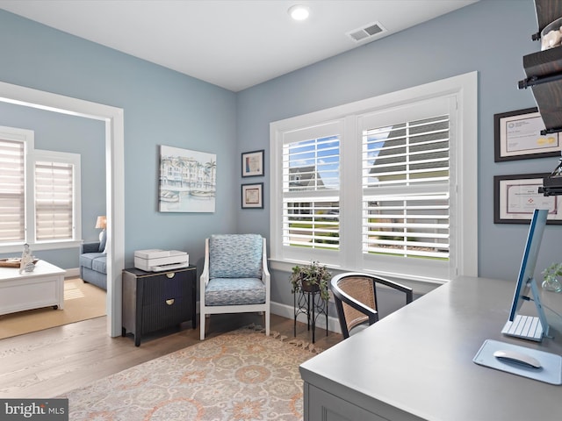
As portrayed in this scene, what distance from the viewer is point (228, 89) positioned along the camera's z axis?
424cm

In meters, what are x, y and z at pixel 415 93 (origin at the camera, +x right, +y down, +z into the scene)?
(1.13, -0.98, 2.74)

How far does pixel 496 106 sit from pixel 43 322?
4760 mm

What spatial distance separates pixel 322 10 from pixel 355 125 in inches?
40.5

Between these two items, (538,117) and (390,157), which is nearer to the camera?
(538,117)

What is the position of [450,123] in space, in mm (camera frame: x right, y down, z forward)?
(1347, -693, 2594)

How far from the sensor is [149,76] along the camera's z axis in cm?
347

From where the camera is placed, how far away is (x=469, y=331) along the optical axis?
125 centimetres

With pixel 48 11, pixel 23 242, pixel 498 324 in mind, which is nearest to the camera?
pixel 498 324

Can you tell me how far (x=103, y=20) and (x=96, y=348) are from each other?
2824mm

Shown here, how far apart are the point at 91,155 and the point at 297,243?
482 cm

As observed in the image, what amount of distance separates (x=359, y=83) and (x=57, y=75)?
2.71 m

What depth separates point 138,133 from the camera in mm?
3383

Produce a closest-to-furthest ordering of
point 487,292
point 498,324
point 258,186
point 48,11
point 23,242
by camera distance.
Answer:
point 498,324 → point 487,292 → point 48,11 → point 258,186 → point 23,242

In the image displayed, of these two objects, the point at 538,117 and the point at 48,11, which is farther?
the point at 48,11

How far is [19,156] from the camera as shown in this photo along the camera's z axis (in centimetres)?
548

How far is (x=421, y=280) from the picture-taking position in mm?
2709

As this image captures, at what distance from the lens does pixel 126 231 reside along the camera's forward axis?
3.31 metres

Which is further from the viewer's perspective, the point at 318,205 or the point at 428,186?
the point at 318,205

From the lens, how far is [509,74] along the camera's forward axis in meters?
2.31

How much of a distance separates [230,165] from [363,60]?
2.03 metres

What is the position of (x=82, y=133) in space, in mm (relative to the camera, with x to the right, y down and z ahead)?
(-3734, -1442, 6141)

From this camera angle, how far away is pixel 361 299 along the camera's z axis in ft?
6.74
